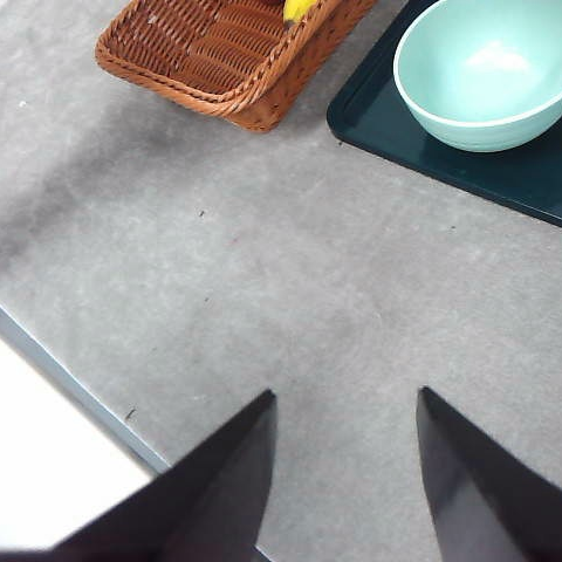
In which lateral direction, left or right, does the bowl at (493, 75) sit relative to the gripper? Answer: right
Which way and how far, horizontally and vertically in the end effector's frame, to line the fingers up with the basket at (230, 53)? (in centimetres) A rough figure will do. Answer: left 10 centimetres, up 9 centimetres
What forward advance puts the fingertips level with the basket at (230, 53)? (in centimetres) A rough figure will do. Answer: 42 centimetres
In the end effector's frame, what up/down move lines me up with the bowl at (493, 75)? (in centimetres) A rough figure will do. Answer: up 7 centimetres
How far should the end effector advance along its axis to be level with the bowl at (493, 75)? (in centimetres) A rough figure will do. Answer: 30 centimetres
